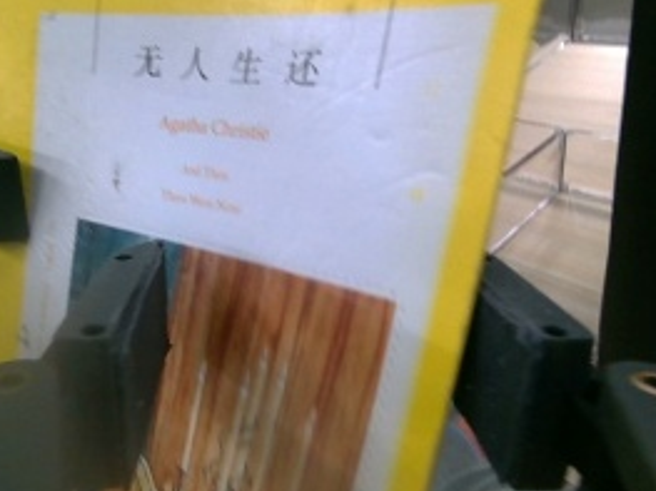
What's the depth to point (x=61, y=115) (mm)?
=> 114
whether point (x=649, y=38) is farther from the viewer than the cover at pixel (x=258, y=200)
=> yes
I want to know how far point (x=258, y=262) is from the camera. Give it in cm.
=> 10.3
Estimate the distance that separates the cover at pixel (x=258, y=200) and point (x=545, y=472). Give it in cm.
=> 6.3
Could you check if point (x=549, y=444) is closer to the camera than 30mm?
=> no
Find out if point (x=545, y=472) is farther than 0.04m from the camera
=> yes
